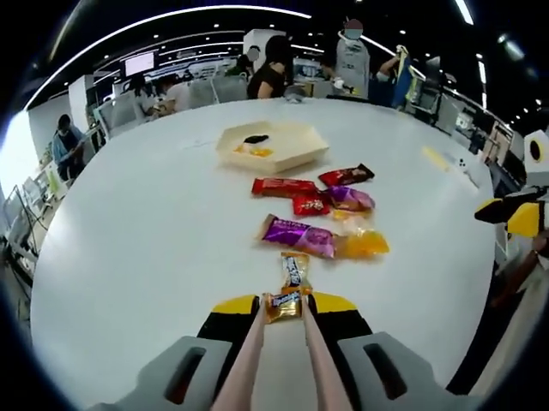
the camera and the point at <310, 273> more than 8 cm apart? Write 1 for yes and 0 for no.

1

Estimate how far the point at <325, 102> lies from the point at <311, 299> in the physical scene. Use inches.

43.0 in

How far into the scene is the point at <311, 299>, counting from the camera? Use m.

0.092 m

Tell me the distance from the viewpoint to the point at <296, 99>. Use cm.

78.9 cm

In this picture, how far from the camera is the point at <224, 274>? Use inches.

6.1 in

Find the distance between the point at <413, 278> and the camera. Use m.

0.147 m

